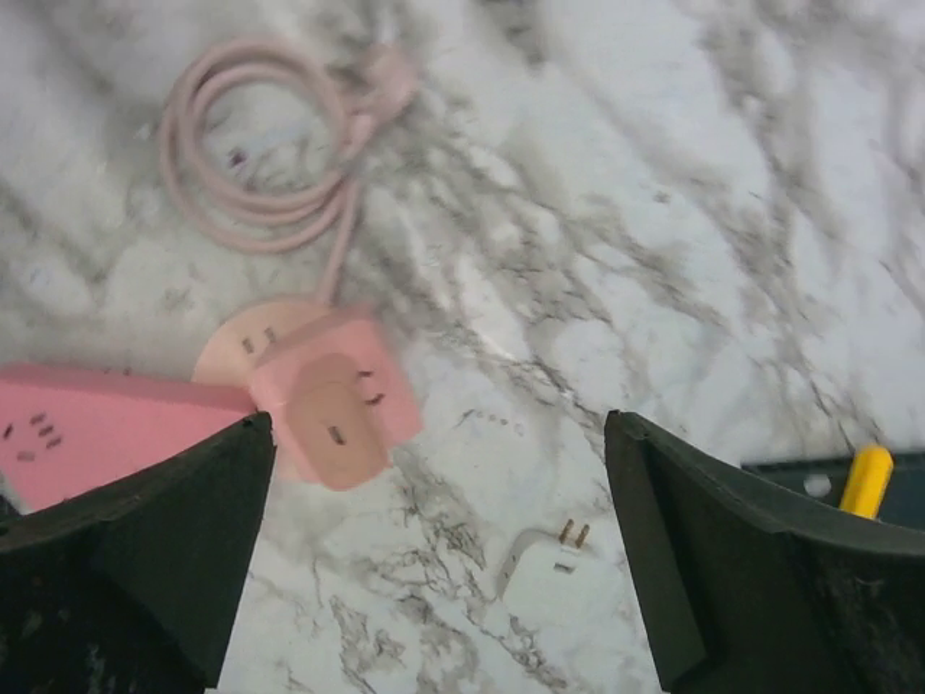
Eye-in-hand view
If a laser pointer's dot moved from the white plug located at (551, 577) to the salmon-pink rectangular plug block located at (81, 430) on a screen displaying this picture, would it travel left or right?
Left
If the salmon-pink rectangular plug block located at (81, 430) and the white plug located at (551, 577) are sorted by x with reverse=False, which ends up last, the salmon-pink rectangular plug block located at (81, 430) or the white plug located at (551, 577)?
The white plug
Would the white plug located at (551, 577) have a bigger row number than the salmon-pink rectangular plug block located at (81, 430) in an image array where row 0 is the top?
Yes
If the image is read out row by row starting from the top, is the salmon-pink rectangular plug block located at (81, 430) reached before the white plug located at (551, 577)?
Yes
